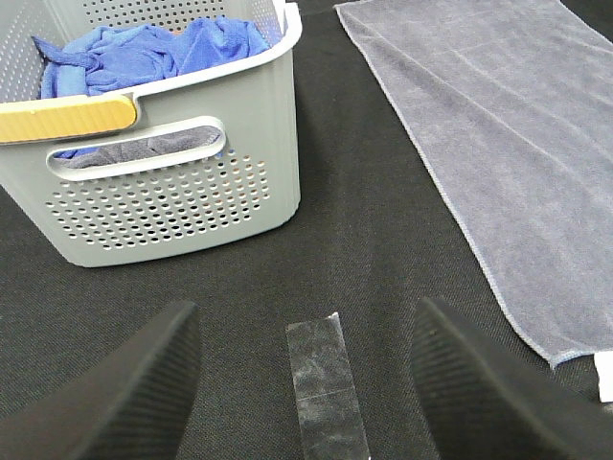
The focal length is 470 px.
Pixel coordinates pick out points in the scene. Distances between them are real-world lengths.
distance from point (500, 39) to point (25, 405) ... 0.673 m
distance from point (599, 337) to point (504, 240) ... 0.107 m
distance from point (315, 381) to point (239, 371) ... 0.060 m
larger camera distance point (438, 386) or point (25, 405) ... Point (25, 405)
